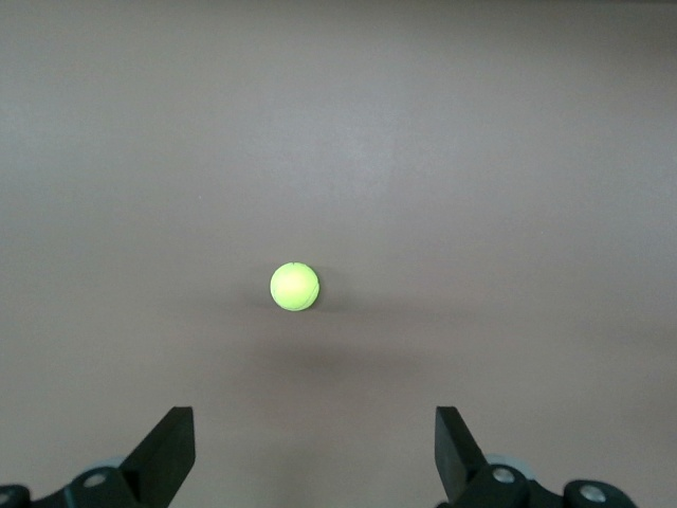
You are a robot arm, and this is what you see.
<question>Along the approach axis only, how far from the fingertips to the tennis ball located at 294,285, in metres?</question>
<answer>0.375 m</answer>
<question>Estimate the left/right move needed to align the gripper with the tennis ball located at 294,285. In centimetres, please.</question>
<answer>5.2 cm to the left</answer>
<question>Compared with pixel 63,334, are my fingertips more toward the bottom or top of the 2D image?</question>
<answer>bottom</answer>
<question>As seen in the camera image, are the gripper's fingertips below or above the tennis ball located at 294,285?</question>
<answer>below</answer>
